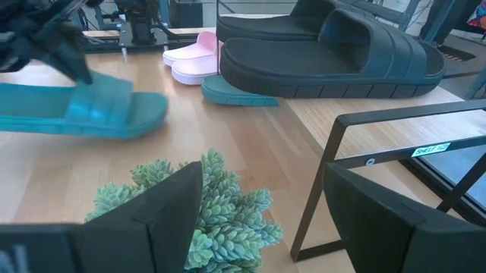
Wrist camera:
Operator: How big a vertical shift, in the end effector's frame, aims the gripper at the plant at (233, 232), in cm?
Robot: Nudge it 5.2 cm down.
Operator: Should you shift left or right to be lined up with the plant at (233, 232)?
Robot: Left for the plant at (233, 232).
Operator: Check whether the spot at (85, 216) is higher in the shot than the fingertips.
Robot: No.
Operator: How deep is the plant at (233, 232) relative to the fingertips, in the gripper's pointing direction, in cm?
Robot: Close to 2.4 cm.
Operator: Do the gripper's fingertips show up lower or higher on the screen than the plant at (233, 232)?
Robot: In the image, the gripper's fingertips appear higher than the plant at (233, 232).
